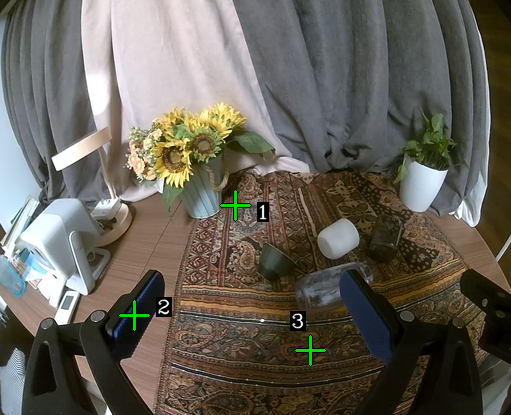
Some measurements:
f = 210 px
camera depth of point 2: 71 mm
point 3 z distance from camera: 261 mm
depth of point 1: 575 mm
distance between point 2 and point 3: 288 mm
